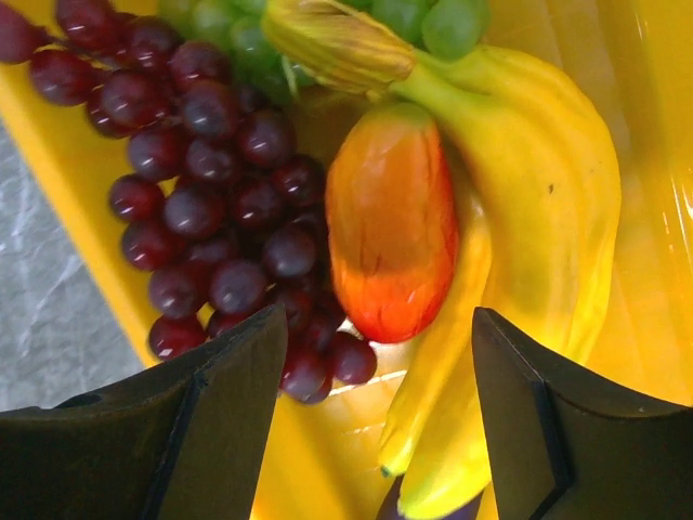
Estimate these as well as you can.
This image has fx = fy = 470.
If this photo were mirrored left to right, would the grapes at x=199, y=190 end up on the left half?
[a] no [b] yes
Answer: a
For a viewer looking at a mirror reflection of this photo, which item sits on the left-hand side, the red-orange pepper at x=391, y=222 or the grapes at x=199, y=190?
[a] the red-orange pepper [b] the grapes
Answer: a
